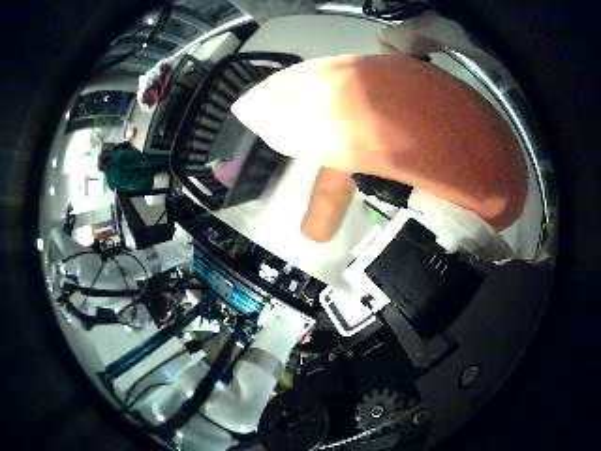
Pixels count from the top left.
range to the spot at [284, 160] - 13.7in.
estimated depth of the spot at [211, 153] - 16.3in.
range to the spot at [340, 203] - 10.2in.
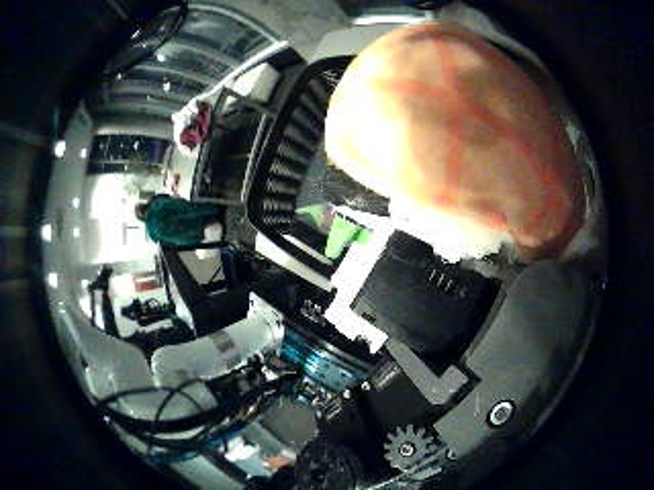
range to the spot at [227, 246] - 47.7in.
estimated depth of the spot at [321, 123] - 12.7in.
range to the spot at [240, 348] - 11.5in.
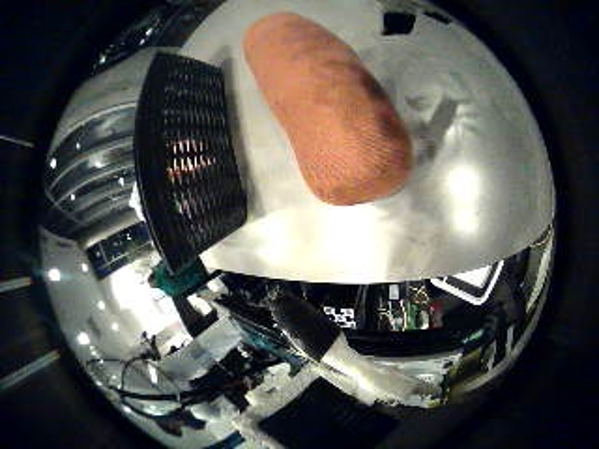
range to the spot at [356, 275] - 6.5in.
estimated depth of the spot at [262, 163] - 7.2in.
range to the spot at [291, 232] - 7.7in.
